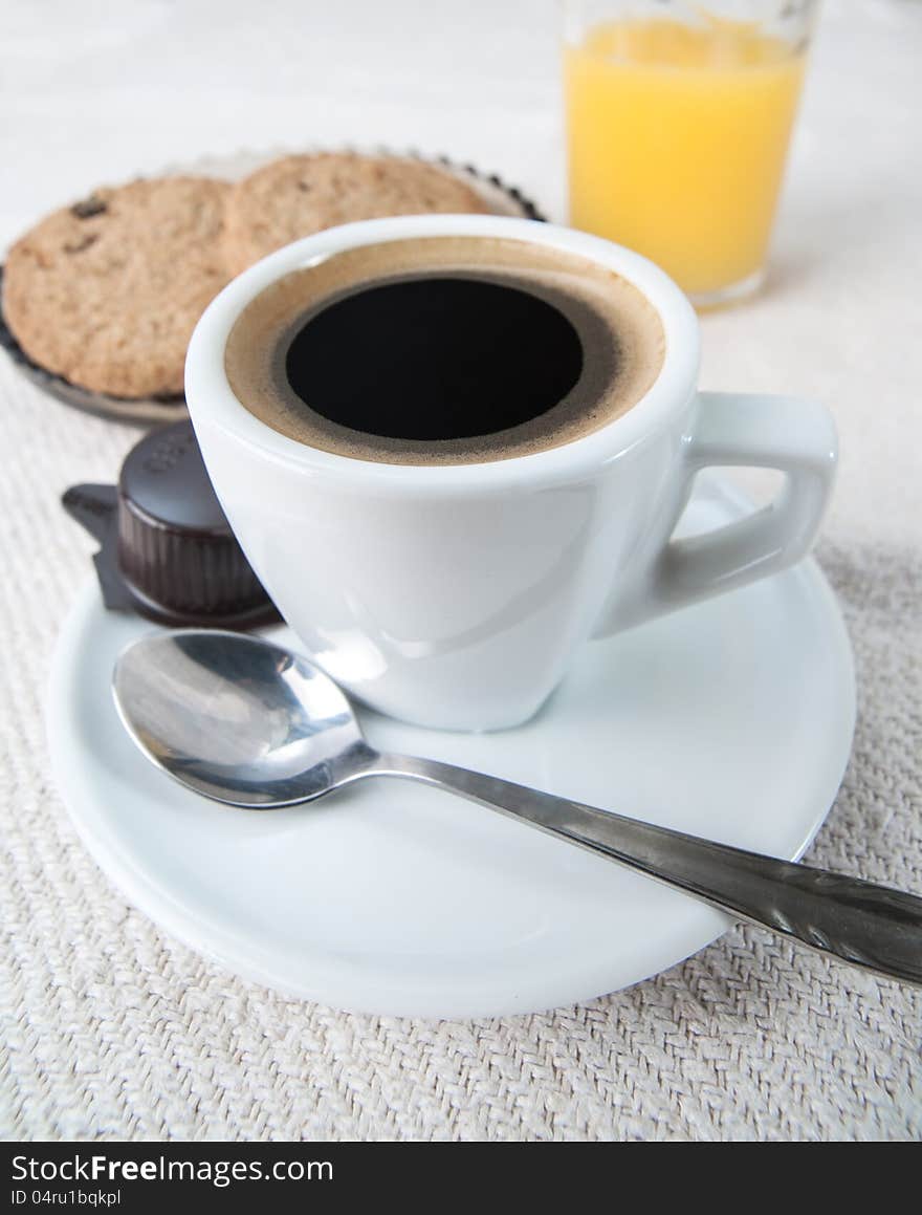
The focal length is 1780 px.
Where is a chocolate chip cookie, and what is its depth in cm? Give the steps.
Position in the image: (333, 198)
Edges: (228, 215), (474, 189)
Apparent span = sqrt((474 - 228)**2 + (215 - 189)**2) = 247 px
Real span ~ 5.4 cm
Depth = focal length * real span / apparent span = 1780 * 5.4 / 247 = 38.9 cm
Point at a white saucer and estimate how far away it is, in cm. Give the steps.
Position in the image: (474, 866)
Edges: (122, 885), (851, 739)
Apparent span = sqrt((851 - 122)**2 + (885 - 739)**2) = 743 px
Real span ~ 10.3 cm
Depth = focal length * real span / apparent span = 1780 * 10.3 / 743 = 24.7 cm
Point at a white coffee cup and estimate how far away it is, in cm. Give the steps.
Position in the image: (497, 526)
Edges: (235, 526), (828, 492)
Apparent span = sqrt((828 - 235)**2 + (526 - 492)**2) = 594 px
Real span ~ 8.2 cm
Depth = focal length * real span / apparent span = 1780 * 8.2 / 594 = 24.6 cm
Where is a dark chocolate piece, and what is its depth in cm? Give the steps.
Position in the image: (169, 539)
Edges: (123, 465), (227, 626)
Apparent span = sqrt((227 - 123)**2 + (626 - 465)**2) = 192 px
Real span ~ 3.1 cm
Depth = focal length * real span / apparent span = 1780 * 3.1 / 192 = 28.7 cm
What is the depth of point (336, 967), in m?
0.227
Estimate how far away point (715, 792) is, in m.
0.251
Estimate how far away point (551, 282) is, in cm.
27.4
